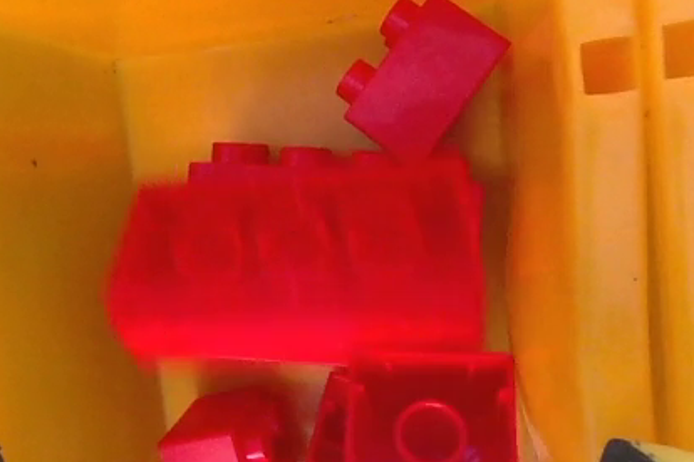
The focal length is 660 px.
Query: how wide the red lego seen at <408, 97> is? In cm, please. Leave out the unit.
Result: 1.9
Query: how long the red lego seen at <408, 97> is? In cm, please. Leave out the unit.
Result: 3.0
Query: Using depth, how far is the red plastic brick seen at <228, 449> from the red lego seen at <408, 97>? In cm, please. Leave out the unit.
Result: 8.7
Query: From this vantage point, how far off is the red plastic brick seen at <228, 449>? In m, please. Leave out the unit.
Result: 0.150
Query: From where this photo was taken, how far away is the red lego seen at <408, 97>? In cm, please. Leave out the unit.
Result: 13.3
